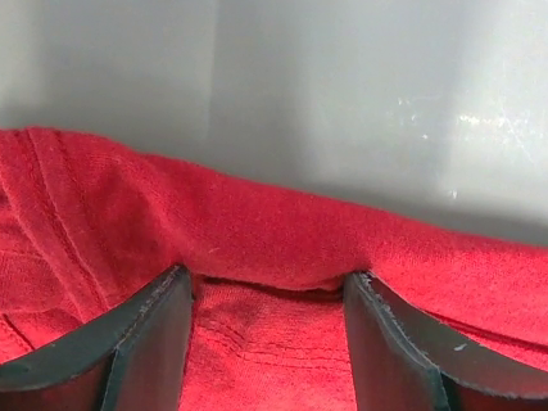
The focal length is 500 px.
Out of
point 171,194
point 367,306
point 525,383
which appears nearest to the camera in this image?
point 525,383

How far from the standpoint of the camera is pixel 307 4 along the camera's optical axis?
119mm

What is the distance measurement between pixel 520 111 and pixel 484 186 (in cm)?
2.2

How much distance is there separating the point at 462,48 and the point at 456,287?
0.065m

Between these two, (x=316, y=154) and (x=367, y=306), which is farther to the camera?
(x=316, y=154)

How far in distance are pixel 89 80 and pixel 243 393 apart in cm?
10.7

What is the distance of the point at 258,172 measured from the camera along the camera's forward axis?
0.450 ft

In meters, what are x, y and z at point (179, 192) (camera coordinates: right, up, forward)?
(-0.025, 0.004, 0.133)

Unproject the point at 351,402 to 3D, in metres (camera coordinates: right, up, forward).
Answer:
(0.025, -0.065, 0.165)

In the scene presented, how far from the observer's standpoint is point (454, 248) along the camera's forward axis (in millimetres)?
139

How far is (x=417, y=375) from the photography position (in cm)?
7.5

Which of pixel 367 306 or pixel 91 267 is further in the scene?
pixel 91 267

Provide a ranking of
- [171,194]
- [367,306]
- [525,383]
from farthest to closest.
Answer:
[171,194], [367,306], [525,383]

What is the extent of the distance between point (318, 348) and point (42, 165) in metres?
0.095

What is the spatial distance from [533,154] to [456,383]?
0.315 feet

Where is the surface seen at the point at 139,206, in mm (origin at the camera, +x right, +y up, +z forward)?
(-37, 0, 135)

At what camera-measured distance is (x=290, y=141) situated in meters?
0.133

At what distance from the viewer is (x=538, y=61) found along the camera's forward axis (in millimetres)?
127

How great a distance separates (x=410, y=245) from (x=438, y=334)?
0.049 metres

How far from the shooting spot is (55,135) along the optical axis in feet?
0.415

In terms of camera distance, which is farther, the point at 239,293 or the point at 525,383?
the point at 239,293

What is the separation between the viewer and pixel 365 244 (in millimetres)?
138

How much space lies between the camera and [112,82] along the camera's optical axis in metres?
0.125
